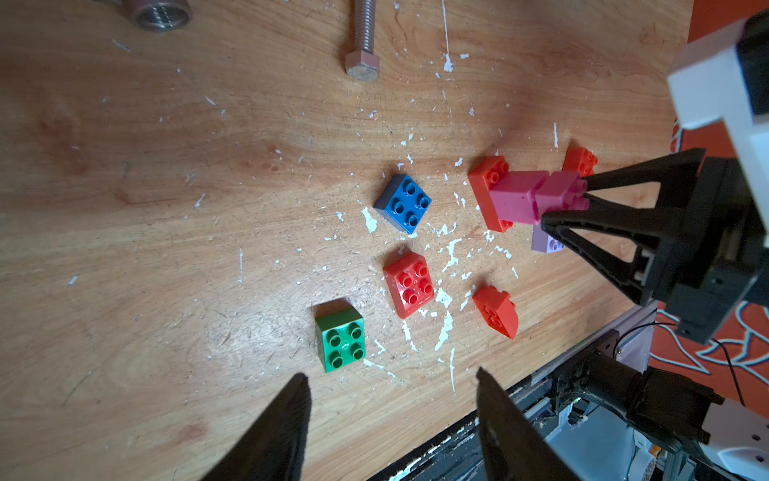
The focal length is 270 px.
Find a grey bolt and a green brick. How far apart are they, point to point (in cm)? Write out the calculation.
Grey bolt: at (361, 62), depth ≈ 16.9 cm
Green brick: at (340, 333), depth ≈ 19.2 cm
Difference across the image ≈ 16.8 cm
Depth difference = 19.2 - 16.9 = 2.3 cm
Straight-line distance = √(difference across the image² + depth difference²) = √(16.8² + 2.3²) = 17.0 cm
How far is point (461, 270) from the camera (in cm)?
27.3
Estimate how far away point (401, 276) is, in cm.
21.1
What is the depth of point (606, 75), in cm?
35.5
